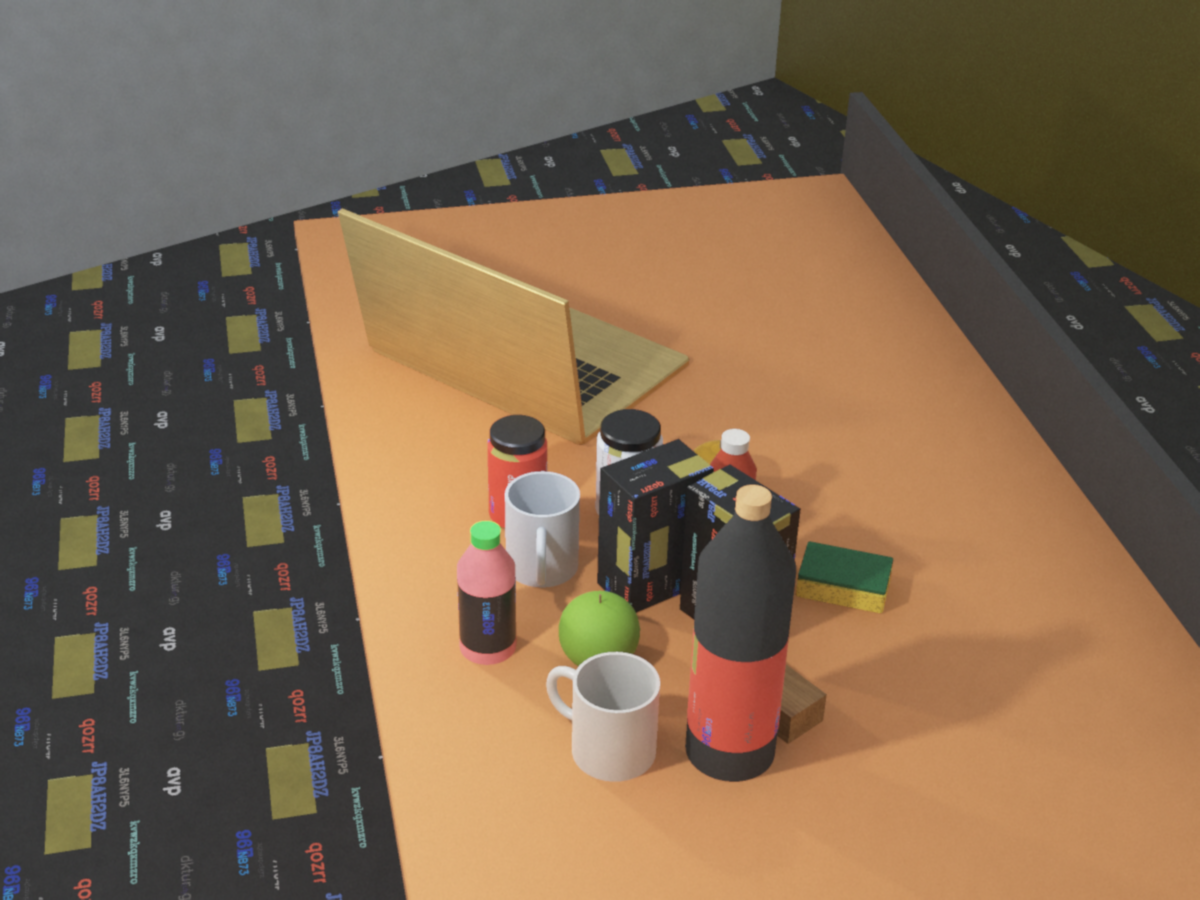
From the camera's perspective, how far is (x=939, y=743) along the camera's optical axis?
5.450 ft

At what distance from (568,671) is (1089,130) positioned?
9.808ft

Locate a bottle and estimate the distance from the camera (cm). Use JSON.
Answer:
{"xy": [740, 643], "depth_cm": 151.0}

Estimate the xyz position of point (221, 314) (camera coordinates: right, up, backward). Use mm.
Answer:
(-879, 315, -3925)

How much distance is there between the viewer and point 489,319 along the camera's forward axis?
2005 mm

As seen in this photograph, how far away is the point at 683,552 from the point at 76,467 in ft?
6.652

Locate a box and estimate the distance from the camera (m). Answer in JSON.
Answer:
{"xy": [646, 522], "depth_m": 1.740}

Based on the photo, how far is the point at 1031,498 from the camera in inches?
78.26

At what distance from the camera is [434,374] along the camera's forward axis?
7.073 ft

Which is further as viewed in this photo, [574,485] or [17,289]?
[17,289]

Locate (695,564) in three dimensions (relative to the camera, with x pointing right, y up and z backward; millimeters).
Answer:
(99, -119, -1758)

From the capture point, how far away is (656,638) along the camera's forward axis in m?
1.776

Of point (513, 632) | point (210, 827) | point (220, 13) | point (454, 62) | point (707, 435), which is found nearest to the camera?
point (513, 632)

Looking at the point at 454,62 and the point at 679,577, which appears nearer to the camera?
the point at 679,577

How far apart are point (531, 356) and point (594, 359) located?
0.204 meters

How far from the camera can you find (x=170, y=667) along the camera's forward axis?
2.966 meters

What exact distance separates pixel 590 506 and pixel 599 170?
8.977 ft

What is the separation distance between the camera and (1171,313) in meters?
4.022

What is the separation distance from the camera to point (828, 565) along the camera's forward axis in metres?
1.829
